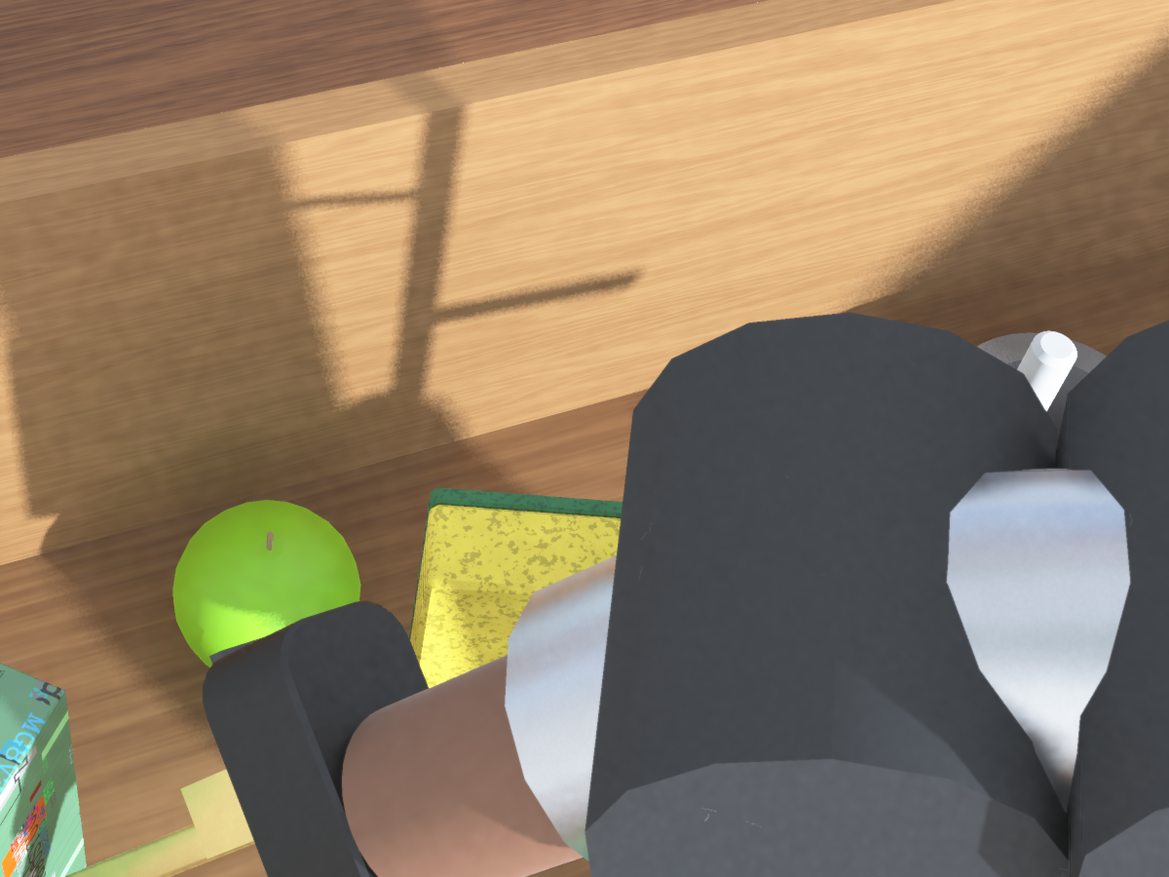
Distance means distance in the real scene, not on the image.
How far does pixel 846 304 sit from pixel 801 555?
0.57m

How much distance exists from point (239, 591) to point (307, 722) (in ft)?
0.86

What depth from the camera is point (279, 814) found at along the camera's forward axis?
57.5cm

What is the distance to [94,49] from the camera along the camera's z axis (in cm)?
200.5

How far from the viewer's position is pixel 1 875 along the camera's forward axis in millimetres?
647

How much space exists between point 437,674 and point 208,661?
6.52 inches

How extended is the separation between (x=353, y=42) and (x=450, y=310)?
4.108 feet

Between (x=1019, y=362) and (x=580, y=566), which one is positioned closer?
(x=580, y=566)

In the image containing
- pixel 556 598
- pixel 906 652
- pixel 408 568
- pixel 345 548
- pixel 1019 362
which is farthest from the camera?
pixel 1019 362

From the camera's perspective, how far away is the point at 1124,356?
1.528ft

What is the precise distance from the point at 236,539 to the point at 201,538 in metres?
0.02

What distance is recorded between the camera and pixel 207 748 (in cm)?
85.2

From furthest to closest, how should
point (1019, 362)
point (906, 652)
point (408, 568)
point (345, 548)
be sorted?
point (1019, 362) > point (408, 568) > point (345, 548) > point (906, 652)

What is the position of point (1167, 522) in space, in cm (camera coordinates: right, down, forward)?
(12.2, 1.8, 43.3)

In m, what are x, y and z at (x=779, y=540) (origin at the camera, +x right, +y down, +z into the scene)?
(0.043, 0.022, 0.455)

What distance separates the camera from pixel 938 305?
1044 mm

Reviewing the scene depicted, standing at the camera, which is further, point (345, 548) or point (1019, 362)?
point (1019, 362)

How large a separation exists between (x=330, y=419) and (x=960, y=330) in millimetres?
335

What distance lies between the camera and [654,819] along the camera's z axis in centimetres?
45.1

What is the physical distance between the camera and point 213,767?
0.85 metres

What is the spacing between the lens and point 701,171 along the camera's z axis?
862 mm

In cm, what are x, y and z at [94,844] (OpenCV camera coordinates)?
(-19.4, 16.1, 82.2)

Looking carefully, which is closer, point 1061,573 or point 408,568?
point 1061,573
